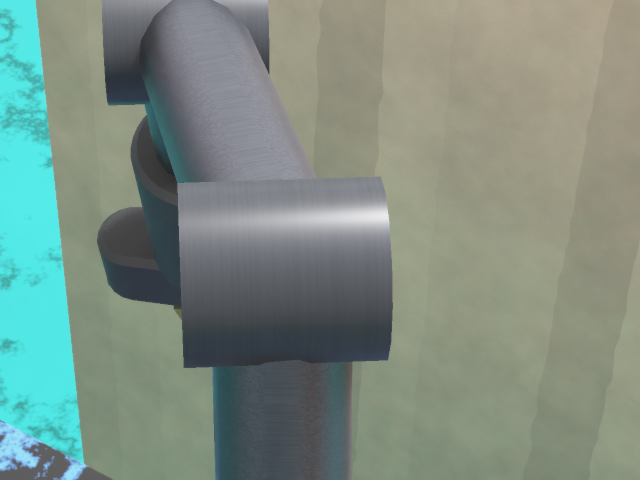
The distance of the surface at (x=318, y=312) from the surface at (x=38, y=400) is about 144 cm.
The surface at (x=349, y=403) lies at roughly 60 cm from the camera.
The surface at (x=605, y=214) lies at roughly 105 cm from the camera.
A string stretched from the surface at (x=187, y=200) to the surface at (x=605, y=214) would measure 53 cm.
